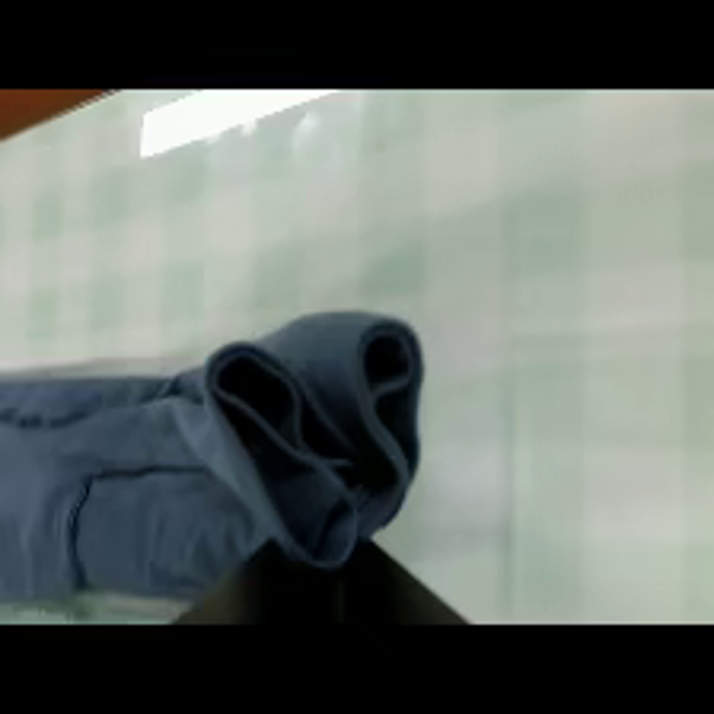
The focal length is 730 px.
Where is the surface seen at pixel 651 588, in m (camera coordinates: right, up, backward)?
(0.138, -0.077, -0.295)

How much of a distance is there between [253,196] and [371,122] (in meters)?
0.084

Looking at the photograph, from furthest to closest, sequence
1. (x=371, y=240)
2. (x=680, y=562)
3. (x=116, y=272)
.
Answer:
(x=116, y=272) > (x=371, y=240) > (x=680, y=562)

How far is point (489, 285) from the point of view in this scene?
344mm

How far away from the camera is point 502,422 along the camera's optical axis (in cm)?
33.7

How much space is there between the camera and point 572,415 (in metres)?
0.318

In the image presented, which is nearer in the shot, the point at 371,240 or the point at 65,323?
the point at 371,240

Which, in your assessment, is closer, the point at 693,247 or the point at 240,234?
the point at 693,247

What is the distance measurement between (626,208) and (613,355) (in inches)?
2.43

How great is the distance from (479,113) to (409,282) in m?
0.086

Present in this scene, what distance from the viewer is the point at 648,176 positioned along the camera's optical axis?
30.3cm

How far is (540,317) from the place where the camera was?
0.329 metres

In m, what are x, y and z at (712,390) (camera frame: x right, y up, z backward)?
(0.157, 0.003, -0.286)

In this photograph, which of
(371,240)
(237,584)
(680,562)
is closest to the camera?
(237,584)

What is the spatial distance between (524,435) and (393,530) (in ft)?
0.271

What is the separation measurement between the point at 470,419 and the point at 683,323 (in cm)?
9.9

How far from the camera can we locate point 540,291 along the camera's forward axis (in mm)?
329

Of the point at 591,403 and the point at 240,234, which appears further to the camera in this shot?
the point at 240,234

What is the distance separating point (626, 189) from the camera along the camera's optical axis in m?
0.308

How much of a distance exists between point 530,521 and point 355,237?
172 millimetres

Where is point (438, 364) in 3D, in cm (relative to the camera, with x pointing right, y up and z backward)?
(6.3, 1.6, -35.8)

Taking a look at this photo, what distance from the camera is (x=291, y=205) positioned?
1.368 feet

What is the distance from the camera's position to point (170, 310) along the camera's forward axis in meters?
0.468
